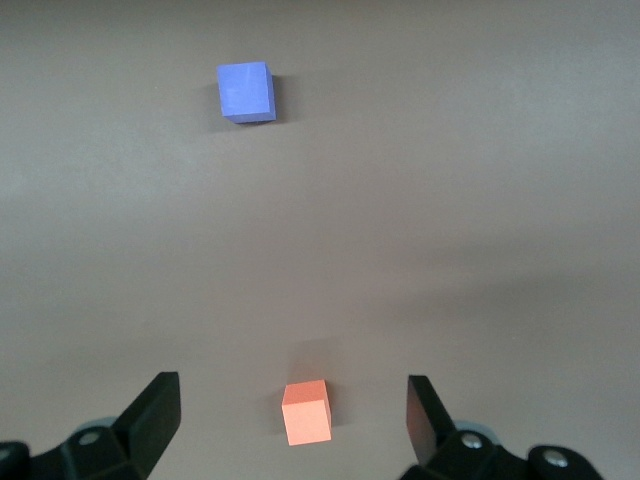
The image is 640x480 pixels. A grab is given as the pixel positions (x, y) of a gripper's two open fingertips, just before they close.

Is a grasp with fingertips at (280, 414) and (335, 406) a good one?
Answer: Yes

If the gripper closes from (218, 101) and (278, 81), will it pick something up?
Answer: Yes

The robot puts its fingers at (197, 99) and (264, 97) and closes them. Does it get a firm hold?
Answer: No

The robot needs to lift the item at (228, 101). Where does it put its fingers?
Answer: [[217, 98], [279, 92]]

